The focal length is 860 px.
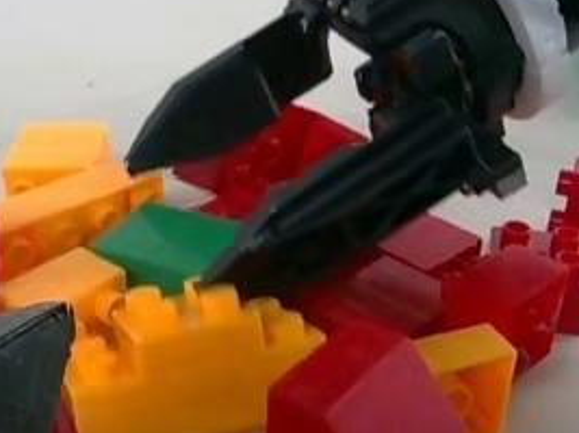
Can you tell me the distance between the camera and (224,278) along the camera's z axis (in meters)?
0.216

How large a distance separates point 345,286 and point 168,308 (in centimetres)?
5.2

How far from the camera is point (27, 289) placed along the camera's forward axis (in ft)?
0.731

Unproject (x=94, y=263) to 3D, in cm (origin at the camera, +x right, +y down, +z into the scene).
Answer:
(-5.4, 1.3, 23.5)

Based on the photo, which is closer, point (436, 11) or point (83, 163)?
point (436, 11)

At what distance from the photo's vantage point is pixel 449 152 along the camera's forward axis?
0.216m

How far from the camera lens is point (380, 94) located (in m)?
0.235

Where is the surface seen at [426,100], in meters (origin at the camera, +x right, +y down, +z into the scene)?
(0.034, -0.029, 0.217)

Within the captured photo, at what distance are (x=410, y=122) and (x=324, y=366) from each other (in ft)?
0.255

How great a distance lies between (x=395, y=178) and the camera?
0.709 feet

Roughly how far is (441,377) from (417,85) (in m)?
0.074

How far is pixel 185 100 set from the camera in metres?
0.265

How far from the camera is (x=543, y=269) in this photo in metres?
0.225

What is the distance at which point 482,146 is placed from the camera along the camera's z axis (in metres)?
0.220

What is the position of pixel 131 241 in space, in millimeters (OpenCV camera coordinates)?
(-45, 7, 242)

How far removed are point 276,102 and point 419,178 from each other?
7.0 cm

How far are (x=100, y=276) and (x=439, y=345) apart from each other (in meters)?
0.091

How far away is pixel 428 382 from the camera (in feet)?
0.567

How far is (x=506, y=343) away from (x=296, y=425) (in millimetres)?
68
